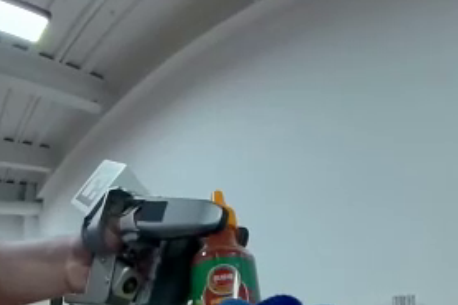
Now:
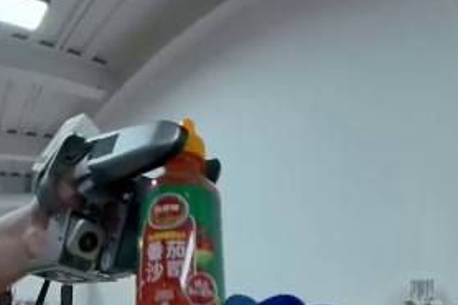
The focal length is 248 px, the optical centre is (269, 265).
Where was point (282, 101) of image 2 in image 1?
[272, 122]
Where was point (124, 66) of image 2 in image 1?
[121, 82]
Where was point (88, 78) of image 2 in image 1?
[85, 91]
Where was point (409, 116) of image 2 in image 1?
[392, 138]
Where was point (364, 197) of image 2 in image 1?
[348, 215]
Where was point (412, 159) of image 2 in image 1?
[394, 179]
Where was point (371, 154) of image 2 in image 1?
[355, 174]
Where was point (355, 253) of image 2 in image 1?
[339, 269]
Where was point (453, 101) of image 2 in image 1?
[435, 123]
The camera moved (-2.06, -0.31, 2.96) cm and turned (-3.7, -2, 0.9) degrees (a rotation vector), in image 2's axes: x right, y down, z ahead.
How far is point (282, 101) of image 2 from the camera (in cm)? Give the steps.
Same point in image 1: (272, 122)
Lens distortion: too large to triangulate
Depth by eye ~ 105.0 cm
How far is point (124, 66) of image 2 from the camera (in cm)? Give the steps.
Same point in image 1: (121, 82)
Lens distortion: too large to triangulate
Depth by eye ~ 171.3 cm
